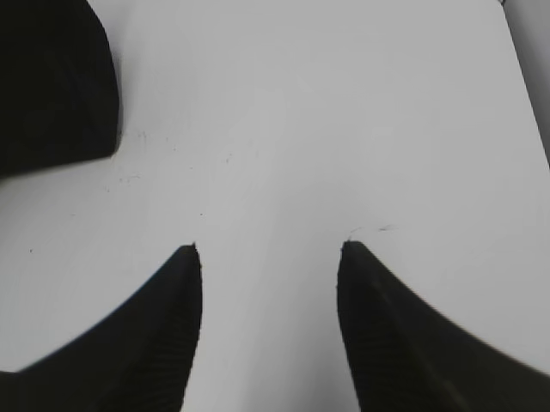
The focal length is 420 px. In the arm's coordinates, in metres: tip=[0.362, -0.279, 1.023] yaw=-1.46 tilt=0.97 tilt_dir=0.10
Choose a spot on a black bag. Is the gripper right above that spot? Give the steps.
Black bag: pixel (58, 79)
Spot straight below the gripper: (264, 386)
Error right in the image ~ -0.177 m
Error up in the image ~ 0.235 m
Image right, in the arm's axes = (cos(yaw), sin(yaw)) = (cos(-1.46), sin(-1.46)) = (0.111, -0.994)
Image up, in the arm's axes = (-sin(yaw), cos(yaw)) = (0.994, 0.111)
Move = error right * image right + error up * image up = -0.177 * (0.111, -0.994) + 0.235 * (0.994, 0.111) = (0.214, 0.202) m
New position = tip + move = (0.362, -0.279) + (0.214, 0.202) = (0.576, -0.077) m
Distance to move = sqrt(0.214**2 + 0.202**2) = 0.294 m
Lined up (within 0.02 m)? 0.294 >= 0.02, so no
